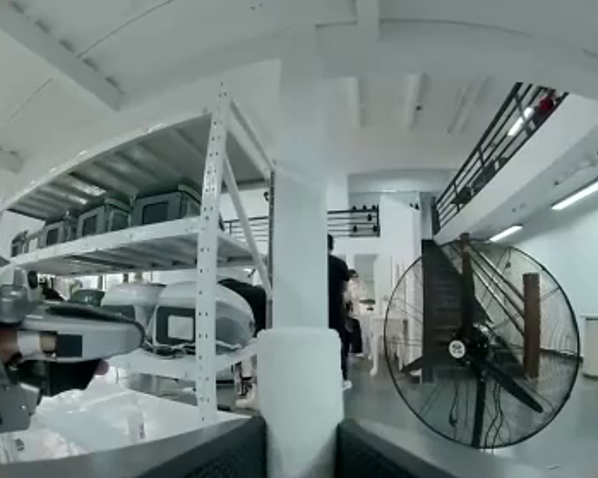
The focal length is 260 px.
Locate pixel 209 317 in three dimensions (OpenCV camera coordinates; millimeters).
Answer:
(-244, 206, 658)

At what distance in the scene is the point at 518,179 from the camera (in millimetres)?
2449

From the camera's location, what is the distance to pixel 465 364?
768mm

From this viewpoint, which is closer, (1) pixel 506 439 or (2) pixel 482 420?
(1) pixel 506 439

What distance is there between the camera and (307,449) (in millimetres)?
74

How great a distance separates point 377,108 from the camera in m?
5.443

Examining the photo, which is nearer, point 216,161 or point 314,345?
point 314,345

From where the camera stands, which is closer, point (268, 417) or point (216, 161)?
point (268, 417)

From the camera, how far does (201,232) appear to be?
716 millimetres

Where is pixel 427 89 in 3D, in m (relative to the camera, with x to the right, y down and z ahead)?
(2.439, -3.028, 4.635)

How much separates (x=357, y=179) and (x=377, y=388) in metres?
5.307

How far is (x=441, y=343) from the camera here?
0.833m

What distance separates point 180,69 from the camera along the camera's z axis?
5.248 feet

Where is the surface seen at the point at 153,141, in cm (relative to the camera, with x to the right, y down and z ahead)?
(-56.9, -40.4, 96.5)

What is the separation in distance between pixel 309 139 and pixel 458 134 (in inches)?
234.19

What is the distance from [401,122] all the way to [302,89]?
5.345m

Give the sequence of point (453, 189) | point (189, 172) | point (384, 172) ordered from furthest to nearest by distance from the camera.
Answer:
point (384, 172) → point (453, 189) → point (189, 172)

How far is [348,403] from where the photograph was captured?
2.052m

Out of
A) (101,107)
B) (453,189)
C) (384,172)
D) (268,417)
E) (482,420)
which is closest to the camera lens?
(268,417)

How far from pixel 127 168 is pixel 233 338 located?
37.43 inches

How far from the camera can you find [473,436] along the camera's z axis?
2.202 ft

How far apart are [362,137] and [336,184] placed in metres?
1.276

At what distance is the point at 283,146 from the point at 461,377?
49.87 inches
